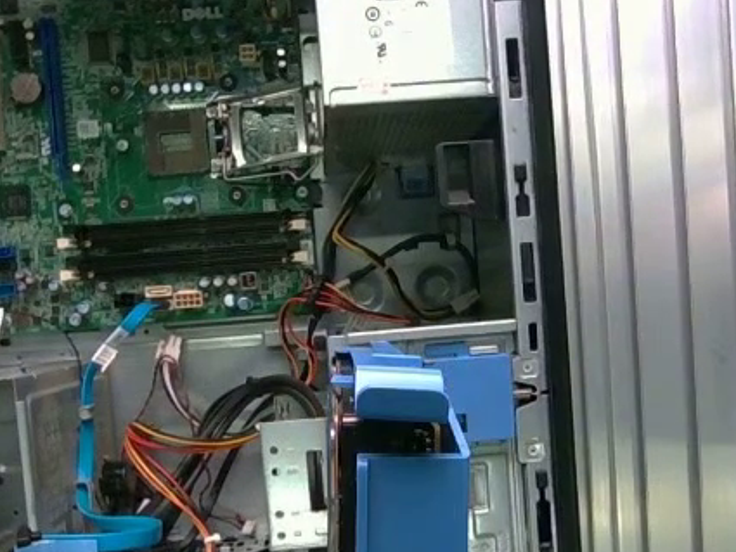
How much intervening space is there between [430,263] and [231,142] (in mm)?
154

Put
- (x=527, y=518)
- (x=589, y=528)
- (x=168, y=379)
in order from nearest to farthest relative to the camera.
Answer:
(x=527, y=518) → (x=168, y=379) → (x=589, y=528)

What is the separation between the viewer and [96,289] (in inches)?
17.43

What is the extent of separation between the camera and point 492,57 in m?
0.324

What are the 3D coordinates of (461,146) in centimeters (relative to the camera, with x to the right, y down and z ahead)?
(4.3, -6.0, 32.6)

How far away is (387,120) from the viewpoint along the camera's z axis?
0.350m

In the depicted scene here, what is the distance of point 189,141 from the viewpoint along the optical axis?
0.453m

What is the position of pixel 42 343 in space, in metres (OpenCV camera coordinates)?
(-0.217, 0.045, 0.444)

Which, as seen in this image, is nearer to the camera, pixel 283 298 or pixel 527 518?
pixel 527 518

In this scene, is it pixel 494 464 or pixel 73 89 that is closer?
pixel 494 464

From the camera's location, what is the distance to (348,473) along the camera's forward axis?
0.121 meters

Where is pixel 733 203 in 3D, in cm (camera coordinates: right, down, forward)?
(25.8, -5.1, 49.7)

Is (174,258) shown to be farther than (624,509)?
No

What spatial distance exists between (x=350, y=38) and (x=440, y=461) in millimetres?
248

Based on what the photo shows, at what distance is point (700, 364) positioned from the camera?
1.607 feet

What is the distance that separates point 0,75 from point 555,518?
426mm

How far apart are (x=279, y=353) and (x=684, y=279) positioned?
0.290m

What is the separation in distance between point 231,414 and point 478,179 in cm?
20.6

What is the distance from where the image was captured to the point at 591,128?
1.624ft

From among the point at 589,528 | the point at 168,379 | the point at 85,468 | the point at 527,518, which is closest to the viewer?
the point at 527,518

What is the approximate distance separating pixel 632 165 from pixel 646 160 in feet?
0.035

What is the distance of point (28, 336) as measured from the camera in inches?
17.45

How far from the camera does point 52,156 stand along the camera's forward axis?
44.5cm
